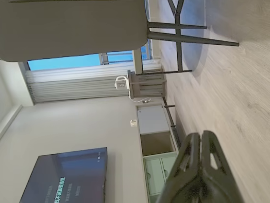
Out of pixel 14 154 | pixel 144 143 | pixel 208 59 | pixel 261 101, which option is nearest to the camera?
pixel 261 101

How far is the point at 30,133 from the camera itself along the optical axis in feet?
11.68

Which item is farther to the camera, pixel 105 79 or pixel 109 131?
pixel 105 79

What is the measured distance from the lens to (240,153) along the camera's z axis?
112.0 cm

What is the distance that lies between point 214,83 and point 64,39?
872 millimetres

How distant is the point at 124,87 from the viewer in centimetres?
390.2

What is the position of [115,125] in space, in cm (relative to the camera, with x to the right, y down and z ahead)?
(-24.0, 32.0, 344.0)

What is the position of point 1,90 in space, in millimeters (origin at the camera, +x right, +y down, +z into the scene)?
(-1854, -164, 4011)

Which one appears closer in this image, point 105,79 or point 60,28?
point 60,28

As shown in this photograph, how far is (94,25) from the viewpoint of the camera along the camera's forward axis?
3.115 feet

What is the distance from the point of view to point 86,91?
4.08 meters

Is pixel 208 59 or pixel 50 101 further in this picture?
pixel 50 101

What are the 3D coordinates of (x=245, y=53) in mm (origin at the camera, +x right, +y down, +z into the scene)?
(473, -209, 964)

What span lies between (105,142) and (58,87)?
1416mm

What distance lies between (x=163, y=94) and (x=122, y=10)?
282.4 centimetres

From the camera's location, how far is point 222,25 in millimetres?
1195

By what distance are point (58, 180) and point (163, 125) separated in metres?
1.14

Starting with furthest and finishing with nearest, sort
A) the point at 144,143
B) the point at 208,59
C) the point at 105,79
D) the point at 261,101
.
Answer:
the point at 105,79
the point at 144,143
the point at 208,59
the point at 261,101

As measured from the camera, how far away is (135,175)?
2.56m

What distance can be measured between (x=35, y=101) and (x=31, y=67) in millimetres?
525

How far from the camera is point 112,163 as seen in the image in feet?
9.22

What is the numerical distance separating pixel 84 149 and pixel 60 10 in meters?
2.37

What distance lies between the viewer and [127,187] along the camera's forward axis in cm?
247.2
